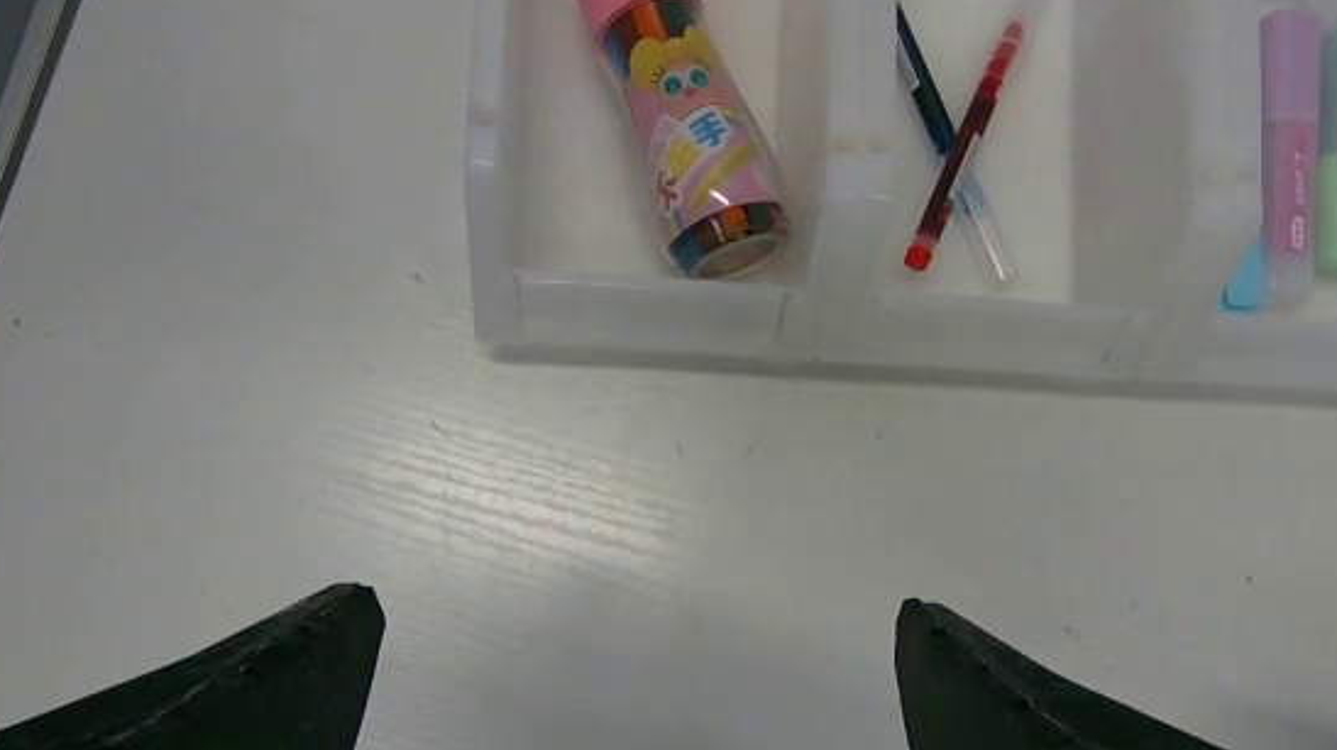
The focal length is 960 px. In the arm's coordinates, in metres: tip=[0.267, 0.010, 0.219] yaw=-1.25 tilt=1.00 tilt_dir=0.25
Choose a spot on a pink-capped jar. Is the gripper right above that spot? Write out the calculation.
Pink-capped jar: at (722, 218)
Where the gripper would land: (596, 617)
Gap right in the picture ≈ 0.039 m
Gap up in the picture ≈ 0.133 m
Picture right, in the arm's axes = (cos(yaw), sin(yaw)) = (cos(-1.25), sin(-1.25)) = (0.315, -0.949)
Picture up, in the arm's axes = (-sin(yaw), cos(yaw)) = (0.949, 0.315)
Move = gap right × picture right + gap up × picture up = 0.039 × (0.315, -0.949) + 0.133 × (0.949, 0.315) = (0.139, 0.005) m
Target = tip + move = (0.267, 0.010) + (0.139, 0.005) = (0.406, 0.015) m
Distance to move = √(0.139² + 0.005²) = 0.139 m
Lined up (within 0.02 m)? 0.139 ≥ 0.02, so no
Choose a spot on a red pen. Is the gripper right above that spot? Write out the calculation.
Red pen: at (988, 96)
Where the gripper would land: (596, 617)
Gap right in the picture ≈ 0.150 m
Gap up in the picture ≈ 0.203 m
Picture right, in the arm's axes = (cos(yaw), sin(yaw)) = (cos(-1.25), sin(-1.25)) = (0.315, -0.949)
Picture up, in the arm's axes = (-sin(yaw), cos(yaw)) = (0.949, 0.315)
Move = gap right × picture right + gap up × picture up = 0.150 × (0.315, -0.949) + 0.203 × (0.949, 0.315) = (0.240, -0.078) m
Target = tip + move = (0.267, 0.010) + (0.240, -0.078) = (0.507, -0.068) m
Distance to move = √(0.240² + (-0.078)²) = 0.252 m
Lined up (within 0.02 m)? 0.252 ≥ 0.02, so no
